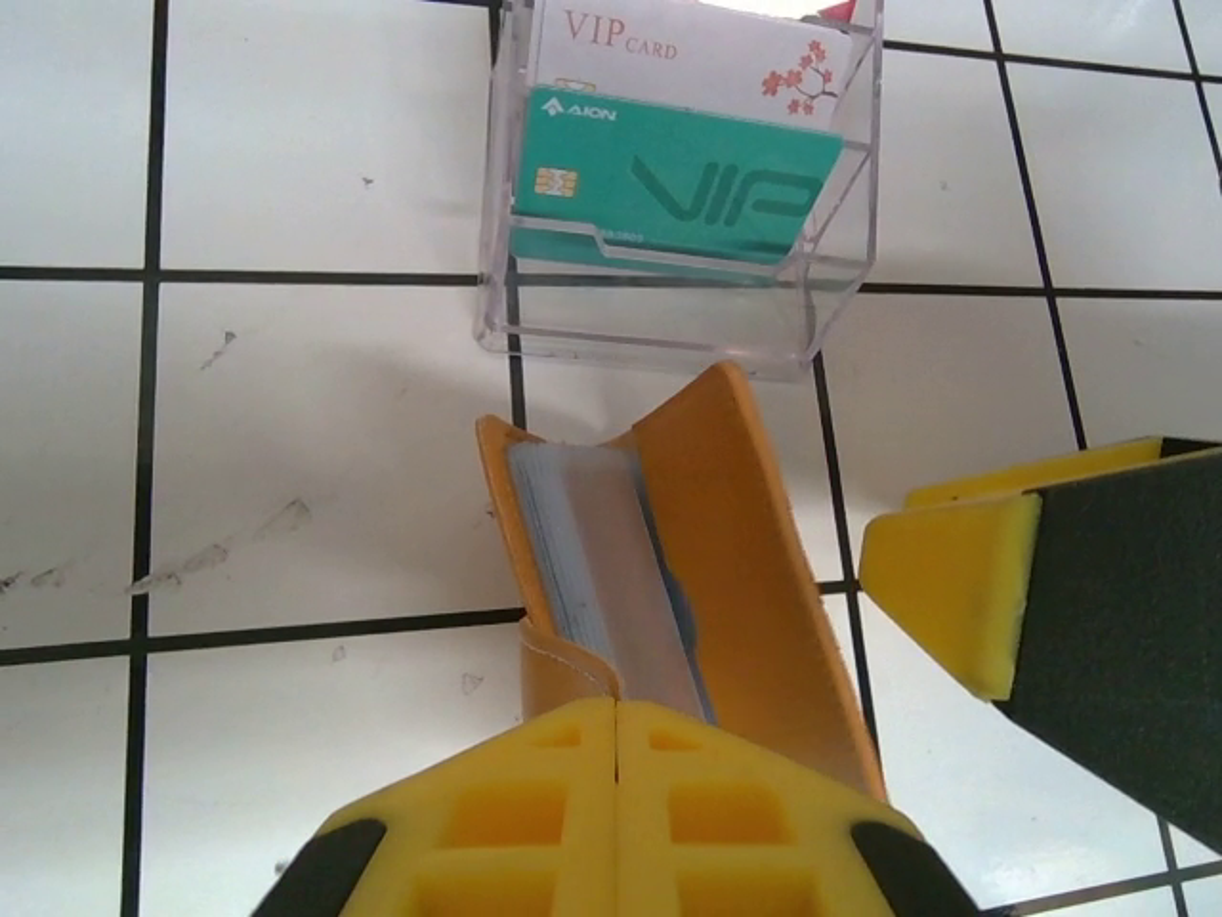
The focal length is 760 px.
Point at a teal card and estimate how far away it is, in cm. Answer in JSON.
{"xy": [673, 180], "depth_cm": 20.8}
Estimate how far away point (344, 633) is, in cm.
20.0
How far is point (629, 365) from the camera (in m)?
0.234
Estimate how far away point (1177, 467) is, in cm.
10.3
